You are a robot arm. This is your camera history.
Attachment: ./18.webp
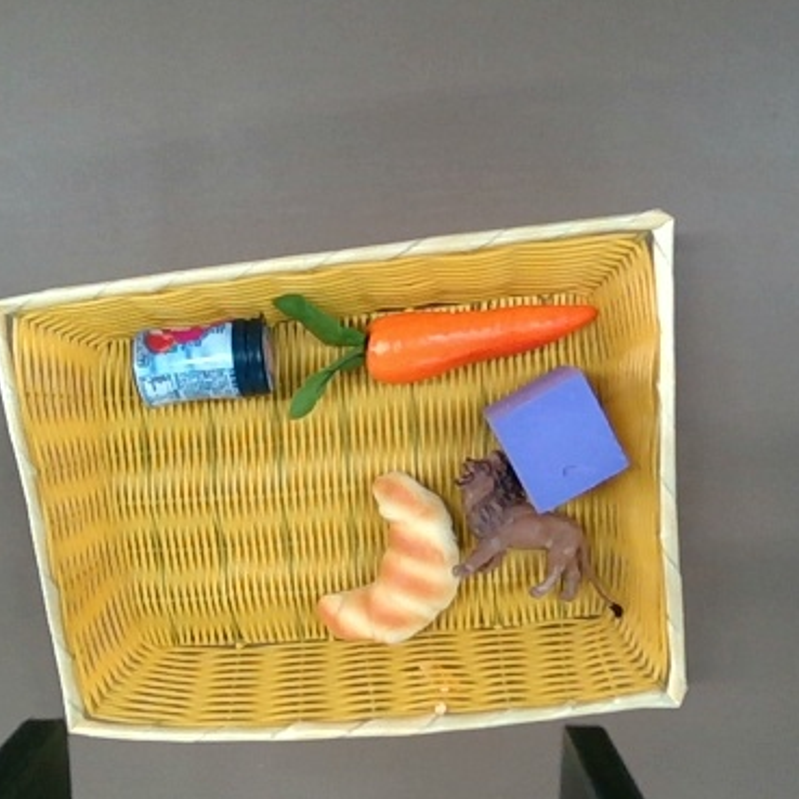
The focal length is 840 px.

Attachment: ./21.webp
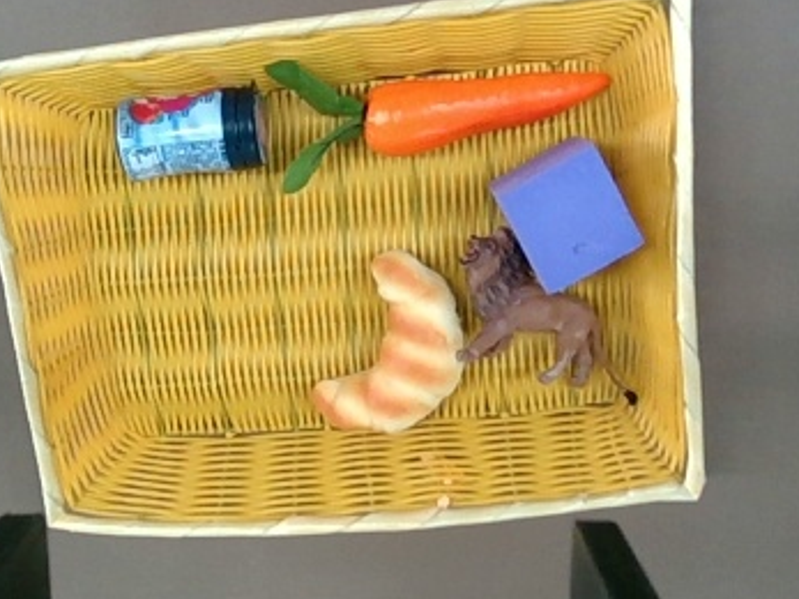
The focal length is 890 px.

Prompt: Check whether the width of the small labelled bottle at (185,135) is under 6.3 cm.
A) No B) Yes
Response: B) Yes

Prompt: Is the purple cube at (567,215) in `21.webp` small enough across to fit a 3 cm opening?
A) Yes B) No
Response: B) No

